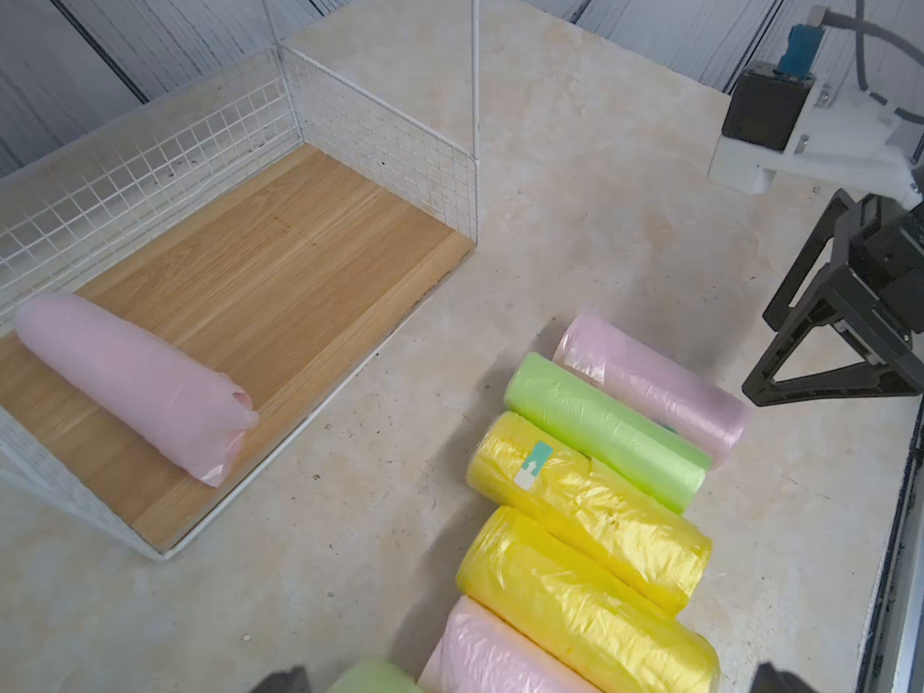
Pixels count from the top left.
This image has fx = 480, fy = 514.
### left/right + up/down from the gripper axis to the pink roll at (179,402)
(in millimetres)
Left 179 mm, down 24 mm.

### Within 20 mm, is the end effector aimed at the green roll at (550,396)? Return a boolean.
False

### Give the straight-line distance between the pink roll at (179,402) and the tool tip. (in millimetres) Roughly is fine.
Approximately 248 mm.

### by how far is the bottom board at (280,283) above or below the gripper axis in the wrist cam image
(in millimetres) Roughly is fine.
Up 7 mm.

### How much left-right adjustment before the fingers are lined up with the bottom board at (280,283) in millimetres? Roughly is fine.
Left 172 mm.

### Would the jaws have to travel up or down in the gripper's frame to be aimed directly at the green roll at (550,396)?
Down.

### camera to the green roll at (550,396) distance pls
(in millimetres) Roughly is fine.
Approximately 292 mm.

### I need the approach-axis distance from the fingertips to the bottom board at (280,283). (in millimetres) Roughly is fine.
Approximately 292 mm.

